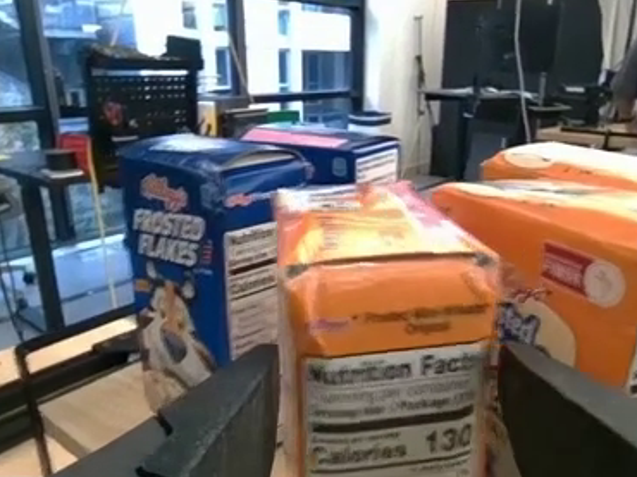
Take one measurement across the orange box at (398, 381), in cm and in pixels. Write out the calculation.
Physical size ≈ 3.6 cm
Edge pixels: (285, 383), (483, 380)
Size in pixels = sqrt((483 - 285)^2 + (383 - 380)^2) = 198 px
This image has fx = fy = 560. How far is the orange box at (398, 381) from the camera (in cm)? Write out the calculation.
Distance from the camera = focal length * physical size / size in pixels = 560 * 3.6 / 198 = 10.2 cm
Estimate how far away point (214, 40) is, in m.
3.956
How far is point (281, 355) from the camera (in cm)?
10.7
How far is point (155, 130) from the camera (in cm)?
213.2
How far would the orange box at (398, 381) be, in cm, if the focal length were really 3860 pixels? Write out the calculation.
Distance from the camera = focal length * physical size / size in pixels = 3860 * 3.6 / 198 = 70.2 cm
